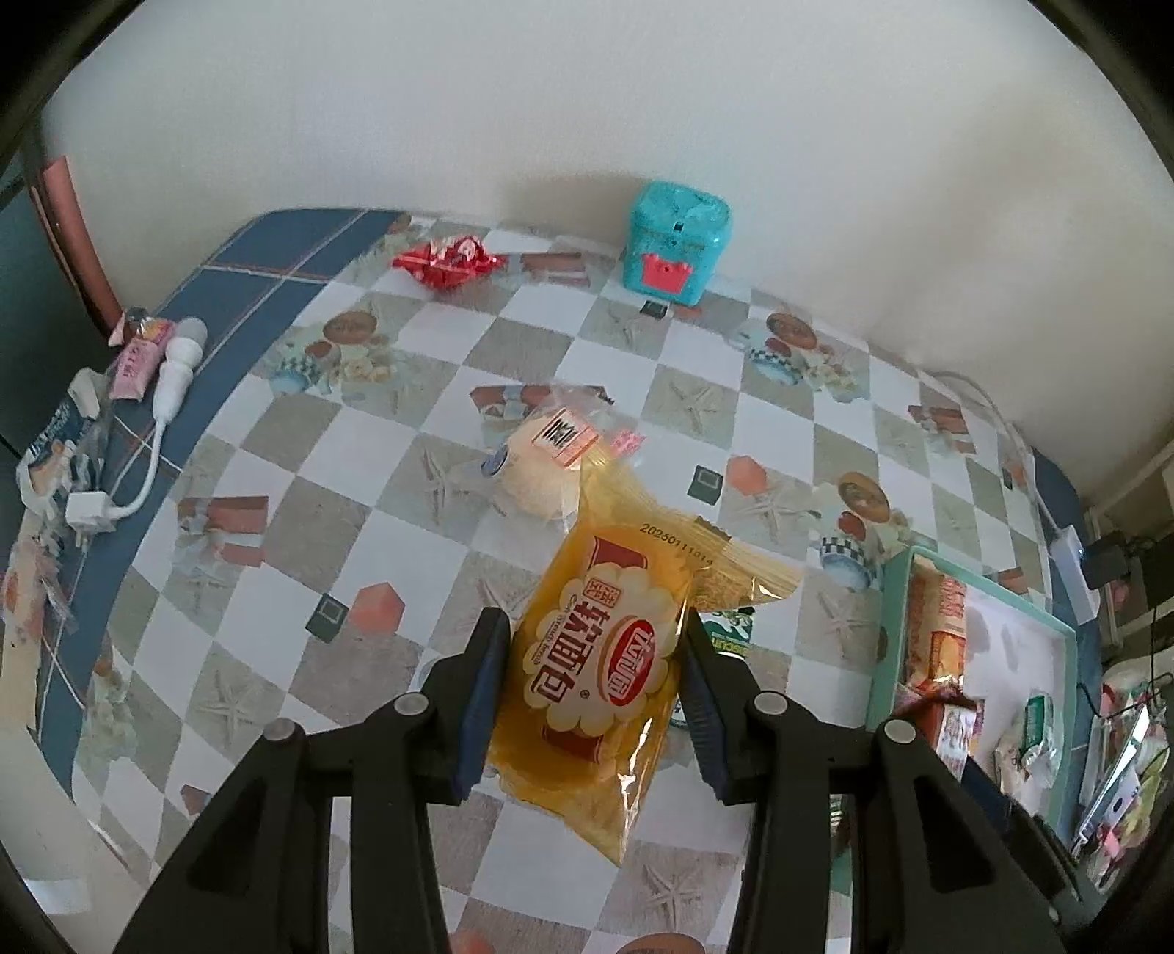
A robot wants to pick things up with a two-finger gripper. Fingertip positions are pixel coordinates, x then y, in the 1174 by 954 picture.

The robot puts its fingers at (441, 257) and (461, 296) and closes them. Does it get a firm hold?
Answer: Yes

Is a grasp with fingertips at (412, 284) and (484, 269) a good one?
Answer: No

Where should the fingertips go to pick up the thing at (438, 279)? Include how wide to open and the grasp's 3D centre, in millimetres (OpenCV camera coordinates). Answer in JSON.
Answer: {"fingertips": [[423, 291], [495, 251]], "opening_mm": 82, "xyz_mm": [-107, -201, 339]}

